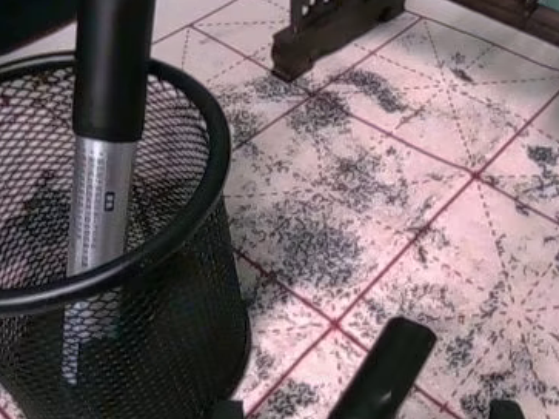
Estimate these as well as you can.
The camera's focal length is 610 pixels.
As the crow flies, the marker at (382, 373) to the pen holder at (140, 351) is 8 centimetres.
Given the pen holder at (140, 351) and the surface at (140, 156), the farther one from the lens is the surface at (140, 156).
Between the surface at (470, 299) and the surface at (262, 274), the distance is 8 centimetres.
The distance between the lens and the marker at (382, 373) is 19 centimetres.
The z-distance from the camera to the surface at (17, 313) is 13 centimetres.
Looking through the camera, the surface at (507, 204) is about 26 centimetres away.
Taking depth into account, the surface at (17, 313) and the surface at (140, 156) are 9 centimetres apart.
